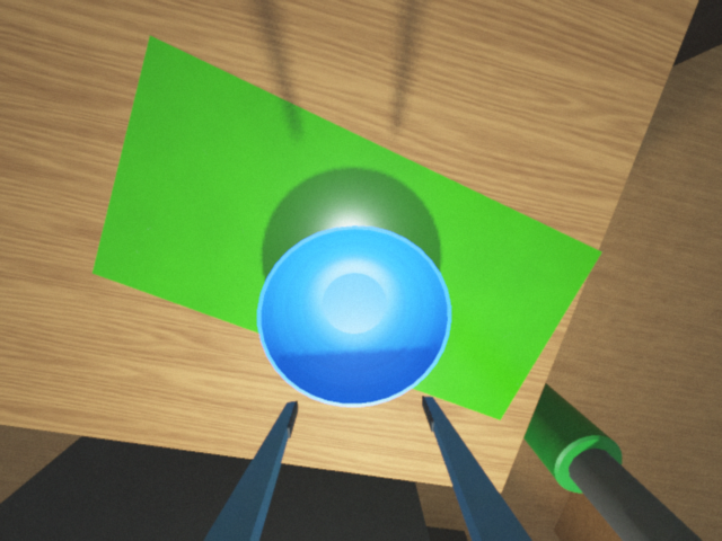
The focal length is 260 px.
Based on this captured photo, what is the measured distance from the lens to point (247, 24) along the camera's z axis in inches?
9.48

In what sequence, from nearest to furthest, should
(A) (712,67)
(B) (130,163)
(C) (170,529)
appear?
(B) (130,163)
(C) (170,529)
(A) (712,67)

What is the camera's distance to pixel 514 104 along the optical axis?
0.265 meters

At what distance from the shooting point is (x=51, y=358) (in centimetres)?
29.8

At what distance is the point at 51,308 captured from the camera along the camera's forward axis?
28.6cm

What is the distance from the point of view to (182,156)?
0.260m

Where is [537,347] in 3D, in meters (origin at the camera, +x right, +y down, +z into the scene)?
(0.216, 0.094, 0.323)

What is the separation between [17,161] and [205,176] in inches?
6.97

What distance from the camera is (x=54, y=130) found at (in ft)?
0.824

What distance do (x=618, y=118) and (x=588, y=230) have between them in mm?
115

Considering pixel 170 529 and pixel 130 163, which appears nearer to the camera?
pixel 130 163

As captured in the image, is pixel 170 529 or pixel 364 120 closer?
pixel 364 120

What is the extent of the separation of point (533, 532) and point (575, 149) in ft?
6.863

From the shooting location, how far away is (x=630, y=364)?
125.8 centimetres

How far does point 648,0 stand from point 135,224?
0.548 m

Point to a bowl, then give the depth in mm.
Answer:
(354, 316), 299 mm

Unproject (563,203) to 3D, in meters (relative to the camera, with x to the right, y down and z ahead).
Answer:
(0.221, -0.073, 0.288)

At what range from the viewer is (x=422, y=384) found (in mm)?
326
